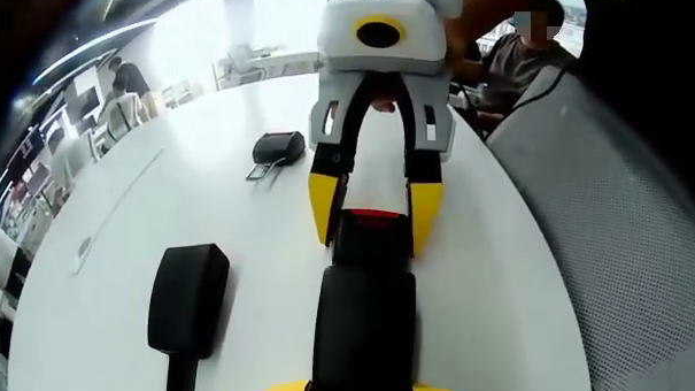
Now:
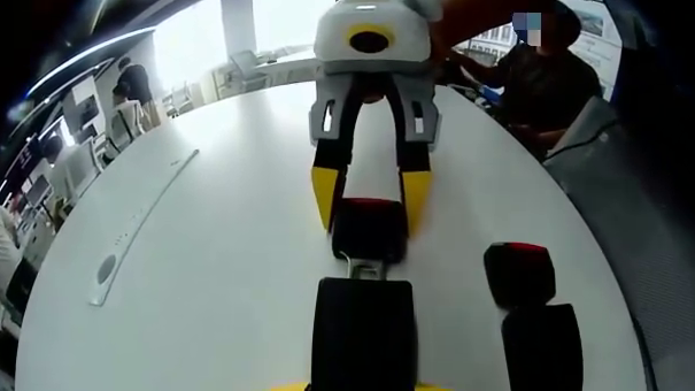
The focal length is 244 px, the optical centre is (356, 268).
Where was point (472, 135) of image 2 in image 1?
hidden
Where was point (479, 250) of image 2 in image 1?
hidden
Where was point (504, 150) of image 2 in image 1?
hidden
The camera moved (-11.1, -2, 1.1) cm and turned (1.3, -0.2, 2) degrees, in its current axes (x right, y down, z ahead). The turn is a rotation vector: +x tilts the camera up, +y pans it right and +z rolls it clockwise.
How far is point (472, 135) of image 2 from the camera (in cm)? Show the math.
Same point in image 1: hidden, so can't triangulate
Depth ≈ 31.9 cm
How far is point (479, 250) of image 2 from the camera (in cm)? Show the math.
Same point in image 1: hidden, so can't triangulate
Depth ≈ 18.3 cm
